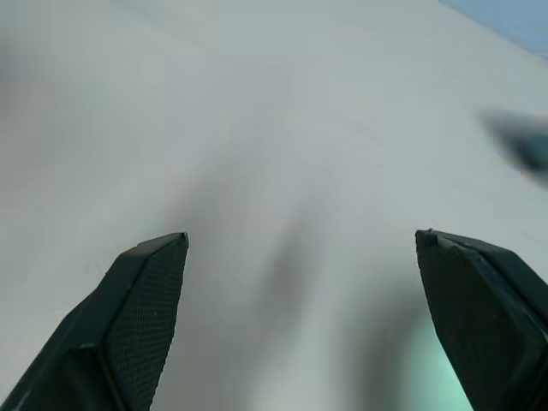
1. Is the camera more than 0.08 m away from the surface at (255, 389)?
Yes.
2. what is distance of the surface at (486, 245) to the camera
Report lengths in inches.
Approx. 3.1 in.
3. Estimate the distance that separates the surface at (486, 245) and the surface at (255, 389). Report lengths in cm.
Approx. 13.5 cm.
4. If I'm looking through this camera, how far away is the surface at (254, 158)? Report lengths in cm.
Approx. 25.5 cm.
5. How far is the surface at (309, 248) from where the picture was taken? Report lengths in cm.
Approx. 22.7 cm.
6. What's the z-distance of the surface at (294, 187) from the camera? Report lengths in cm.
Approx. 25.2 cm.
